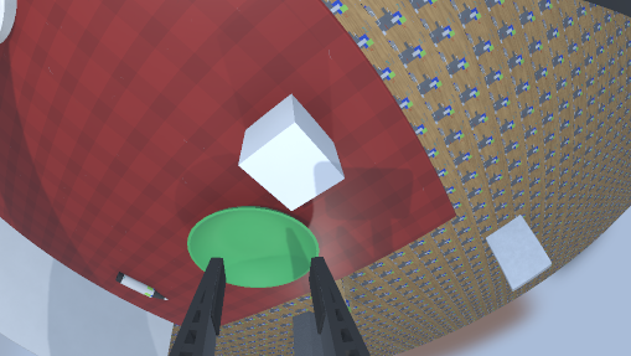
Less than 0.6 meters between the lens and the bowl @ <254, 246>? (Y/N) Y.
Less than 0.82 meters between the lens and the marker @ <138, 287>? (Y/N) Y.
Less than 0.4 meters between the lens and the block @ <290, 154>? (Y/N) Y.
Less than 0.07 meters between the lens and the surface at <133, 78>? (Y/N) N.
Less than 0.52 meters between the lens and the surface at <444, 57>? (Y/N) N.
